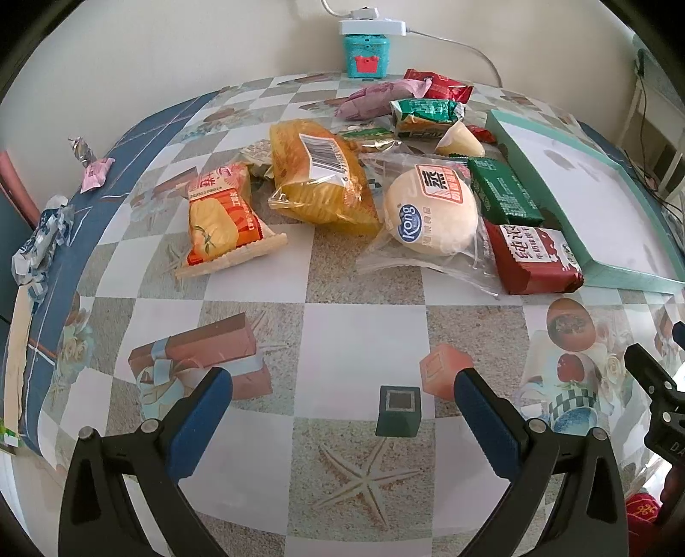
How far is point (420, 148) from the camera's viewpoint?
8.11 inches

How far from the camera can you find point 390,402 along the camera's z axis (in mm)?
109

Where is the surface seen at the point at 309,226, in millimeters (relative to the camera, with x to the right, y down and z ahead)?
(-20, -43, 161)

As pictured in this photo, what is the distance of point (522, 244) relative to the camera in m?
0.119

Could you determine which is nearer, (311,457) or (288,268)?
(311,457)

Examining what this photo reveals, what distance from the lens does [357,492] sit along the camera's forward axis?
89 millimetres

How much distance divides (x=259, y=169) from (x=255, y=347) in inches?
5.31

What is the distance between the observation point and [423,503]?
0.274 feet

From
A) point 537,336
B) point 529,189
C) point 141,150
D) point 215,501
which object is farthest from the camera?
point 141,150

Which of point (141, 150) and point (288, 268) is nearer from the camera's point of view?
point (288, 268)

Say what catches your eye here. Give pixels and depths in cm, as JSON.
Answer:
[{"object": "yellow bag", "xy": [321, 180], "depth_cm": 12.0}, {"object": "small dark green cube", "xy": [397, 408], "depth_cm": 10.7}, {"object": "orange pack", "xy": [218, 223], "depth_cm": 12.6}, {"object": "red pack", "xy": [534, 266], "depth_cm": 11.1}, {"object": "orange cube", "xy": [445, 370], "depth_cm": 11.4}, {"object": "dark green pack", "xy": [505, 193], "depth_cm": 14.1}]

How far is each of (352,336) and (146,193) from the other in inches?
10.25

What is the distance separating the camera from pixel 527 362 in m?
0.111

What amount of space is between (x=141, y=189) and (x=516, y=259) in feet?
1.133

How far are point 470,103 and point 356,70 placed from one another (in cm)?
18.8

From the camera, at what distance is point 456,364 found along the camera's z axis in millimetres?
115

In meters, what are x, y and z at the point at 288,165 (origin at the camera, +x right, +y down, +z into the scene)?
(-0.029, -0.070, 0.129)

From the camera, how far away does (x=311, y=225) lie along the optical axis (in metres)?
0.162
